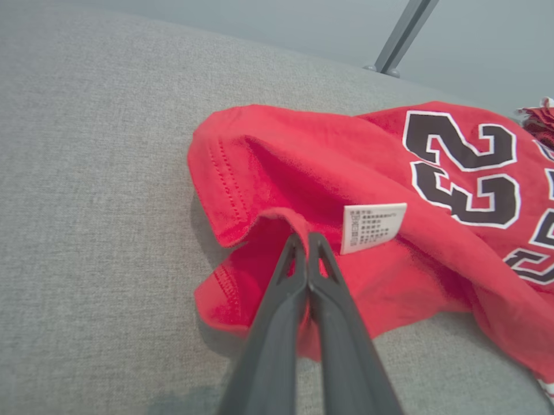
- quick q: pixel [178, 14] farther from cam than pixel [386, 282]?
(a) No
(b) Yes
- b
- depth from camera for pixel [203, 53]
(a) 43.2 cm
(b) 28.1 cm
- b
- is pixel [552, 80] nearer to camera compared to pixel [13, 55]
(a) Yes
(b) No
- b
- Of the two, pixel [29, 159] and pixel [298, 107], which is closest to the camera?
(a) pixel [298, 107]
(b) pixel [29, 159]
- b
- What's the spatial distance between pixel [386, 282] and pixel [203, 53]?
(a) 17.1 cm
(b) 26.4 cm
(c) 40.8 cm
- b
